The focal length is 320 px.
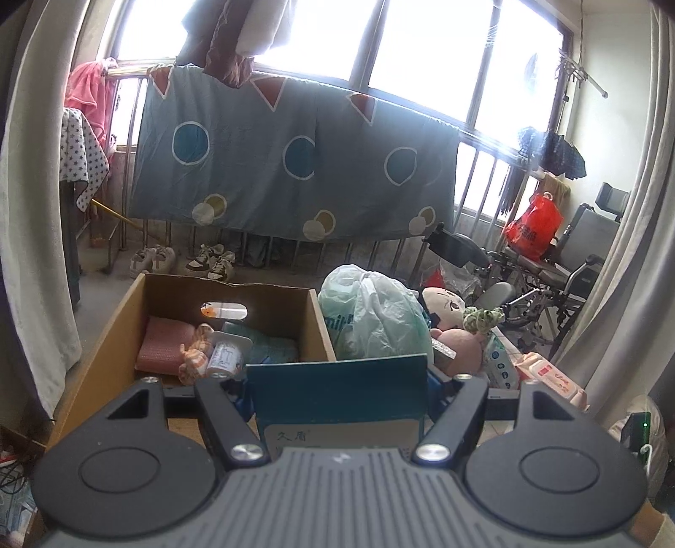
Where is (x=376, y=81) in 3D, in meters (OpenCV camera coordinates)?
(0.214, -1.186, 1.545)

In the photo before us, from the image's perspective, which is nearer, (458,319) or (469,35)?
(458,319)

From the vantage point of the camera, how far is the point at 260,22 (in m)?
0.717

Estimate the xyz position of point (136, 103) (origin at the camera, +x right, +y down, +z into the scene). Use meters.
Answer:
(-1.068, -0.963, 1.189)

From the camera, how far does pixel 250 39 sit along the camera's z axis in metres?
0.747

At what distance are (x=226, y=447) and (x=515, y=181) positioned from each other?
7.132 ft

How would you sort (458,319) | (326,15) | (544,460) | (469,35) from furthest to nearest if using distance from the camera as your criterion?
(469,35) → (326,15) → (458,319) → (544,460)

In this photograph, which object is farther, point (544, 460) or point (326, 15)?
point (326, 15)

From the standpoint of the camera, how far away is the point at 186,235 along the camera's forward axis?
1558mm

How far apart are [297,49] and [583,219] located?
192.2cm

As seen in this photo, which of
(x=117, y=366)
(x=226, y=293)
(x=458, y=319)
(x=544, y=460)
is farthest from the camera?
(x=458, y=319)

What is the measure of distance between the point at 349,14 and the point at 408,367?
1.985m

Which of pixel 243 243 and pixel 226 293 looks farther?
pixel 243 243

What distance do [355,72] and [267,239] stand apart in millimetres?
1083

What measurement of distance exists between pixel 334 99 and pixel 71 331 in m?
1.488

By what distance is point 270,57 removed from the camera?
136.0 cm

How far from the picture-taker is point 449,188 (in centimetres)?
168.4

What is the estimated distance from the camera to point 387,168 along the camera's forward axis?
156.9cm

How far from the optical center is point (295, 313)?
520 millimetres

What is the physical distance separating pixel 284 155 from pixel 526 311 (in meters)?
1.325

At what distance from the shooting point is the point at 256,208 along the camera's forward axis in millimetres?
1518

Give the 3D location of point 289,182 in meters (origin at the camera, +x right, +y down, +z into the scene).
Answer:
(-0.250, -0.516, 1.495)

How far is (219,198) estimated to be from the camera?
4.790 feet
